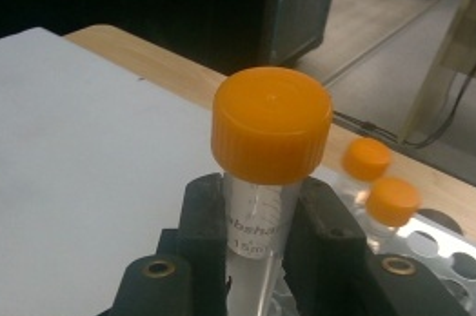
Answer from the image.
**Question:** To slide the cap at pixel <367, 153> to the nearest side edge of the photo, which way should it move, left or right?
**Answer:** Right.

**Question:** Would the camera flash's light be stronger by the time it reached the cap at pixel <367, 153> than at the orange-capped tube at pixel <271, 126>?
**Answer:** No.

**Question:** In the camera's view, which way would the cap at pixel <367, 153> need to slide to line up with the orange-capped tube: left or right?
**Answer:** Left.

